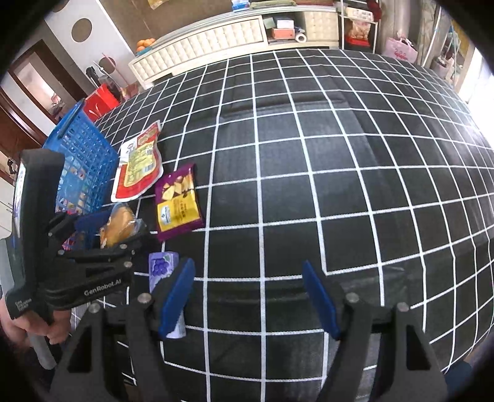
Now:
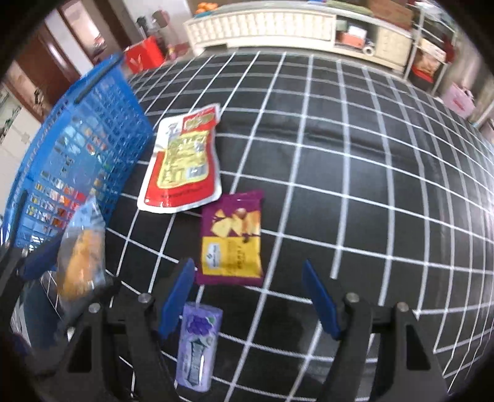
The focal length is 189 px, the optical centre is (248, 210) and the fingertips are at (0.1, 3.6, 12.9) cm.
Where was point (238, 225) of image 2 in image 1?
[179, 188]
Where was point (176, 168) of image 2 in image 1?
[136, 171]
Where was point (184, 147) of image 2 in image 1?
[139, 155]
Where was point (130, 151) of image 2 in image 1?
[102, 176]
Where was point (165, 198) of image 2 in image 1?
[130, 191]
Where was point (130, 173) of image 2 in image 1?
[104, 191]
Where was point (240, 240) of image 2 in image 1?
[181, 196]
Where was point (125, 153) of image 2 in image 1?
[98, 179]
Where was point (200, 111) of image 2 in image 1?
[148, 129]
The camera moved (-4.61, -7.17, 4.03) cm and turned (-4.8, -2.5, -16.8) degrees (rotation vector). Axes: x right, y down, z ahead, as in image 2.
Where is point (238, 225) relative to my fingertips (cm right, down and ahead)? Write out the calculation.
Match in image 1: (179, 188)
Lens distortion: small
Corrected for the turn = (179, 188) rotated by (4.8, 2.5, 16.8) degrees = (199, 154)
Shift in y = 154 − 225 = -71 px
Pixels from centre = 154 − 210 = -56 px
Depth = (focal length × move down − pixels from centre × move ahead) / shift = (189 × (-7.17) − (-56) × 4.03) / (-71) = (-1355.13 − (-225.68)) / (-71) = -1129.45 / (-71) = 15.9 cm
Right of the camera = (x − centre x) × depth / focal length = (238 − 248) × 15.9 / 189 = -0.8 cm
Down from the camera = (y − centre y) × depth / focal length = (225 − 210) × 15.9 / 189 = 1.3 cm
Offset = (right, down, depth) − fingertips = (-0.8, 1.3, 15.9) − (0.1, 3.6, 12.9) = (-0.9, -2.3, 3.0) cm
Between the fingers? no
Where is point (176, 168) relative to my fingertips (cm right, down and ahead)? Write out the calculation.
Match in image 1: (136, 171)
Lens distortion: too large to triangulate
Estimated depth ≈ 18.5 cm
Right of the camera ≈ -7.5 cm
Down from the camera ≈ -4.4 cm
Offset = (right, down, depth) − fingertips = (-7.5, -4.4, 18.5) − (0.1, 3.6, 12.9) = (-7.6, -8.0, 5.6) cm
Between the fingers? no
